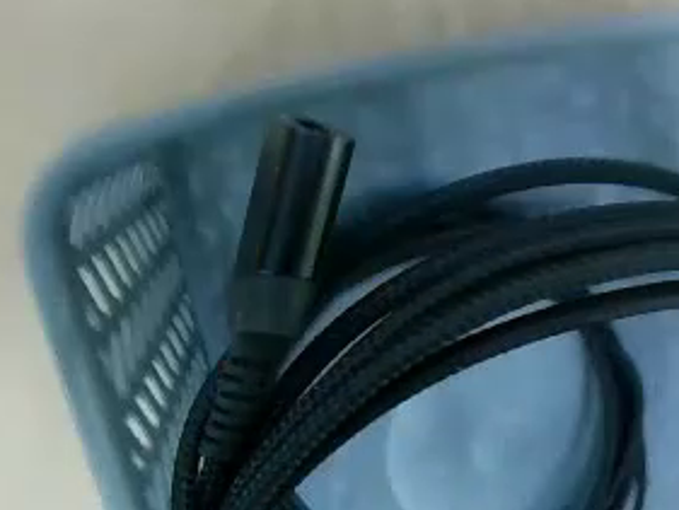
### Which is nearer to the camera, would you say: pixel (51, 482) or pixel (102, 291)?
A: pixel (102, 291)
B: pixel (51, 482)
A

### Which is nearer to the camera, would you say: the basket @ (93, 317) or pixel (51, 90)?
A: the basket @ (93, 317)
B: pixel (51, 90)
A

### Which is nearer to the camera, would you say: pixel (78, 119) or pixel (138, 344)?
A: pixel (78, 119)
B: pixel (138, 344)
B

